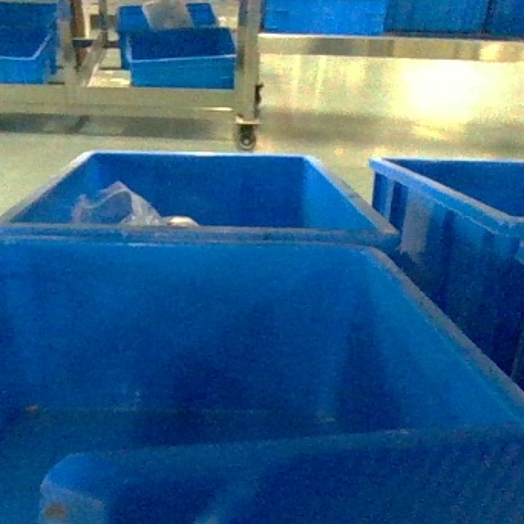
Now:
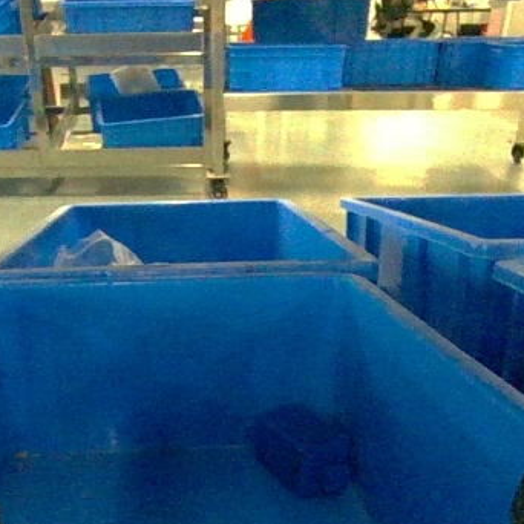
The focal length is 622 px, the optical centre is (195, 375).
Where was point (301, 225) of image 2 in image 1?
[325, 188]
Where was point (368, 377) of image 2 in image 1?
[377, 355]
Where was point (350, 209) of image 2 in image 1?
[378, 170]
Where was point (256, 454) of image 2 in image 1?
[262, 421]
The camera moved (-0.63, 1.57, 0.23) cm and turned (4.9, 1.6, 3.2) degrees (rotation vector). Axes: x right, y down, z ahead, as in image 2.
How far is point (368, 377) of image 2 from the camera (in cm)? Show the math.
In image 1: (377, 355)
Lens distortion: small
Corrected for the turn = (377, 355) rotated by (-4.9, -1.6, -3.2) degrees = (358, 399)
Disparity in y = 399 - 377 = 22 px
Pixels from centre = 399 - 375 = 24 px
Depth = (focal length * move down - pixels from centre * move ahead) / disparity = (622 * 1.57 - 24 * 0.23) / 22 = (976.54 - 5.52) / 22 = 971.02 / 22 = 44.1 cm
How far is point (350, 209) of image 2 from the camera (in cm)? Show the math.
In image 1: (378, 170)
Lens distortion: small
Corrected for the turn = (378, 170) rotated by (-4.9, -1.6, -3.2) degrees = (345, 220)
Disparity in y = 220 - 209 = 11 px
Pixels from centre = 220 - 375 = -155 px
Depth = (focal length * move down - pixels from centre * move ahead) / disparity = (622 * 1.57 - (-155) * 0.23) / 11 = (976.54 - (-35.65)) / 11 = 1012.19 / 11 = 92.0 cm
